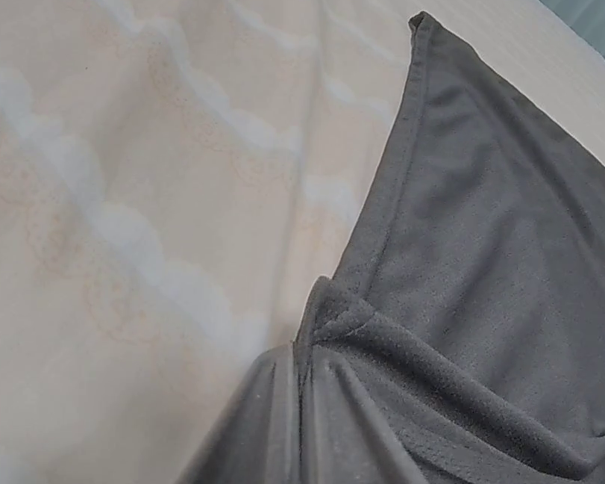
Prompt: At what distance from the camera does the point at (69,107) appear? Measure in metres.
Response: Approximately 0.126 metres.

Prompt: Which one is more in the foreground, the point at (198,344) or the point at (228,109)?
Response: The point at (198,344).

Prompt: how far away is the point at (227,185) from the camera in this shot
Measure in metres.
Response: Approximately 0.146 metres.

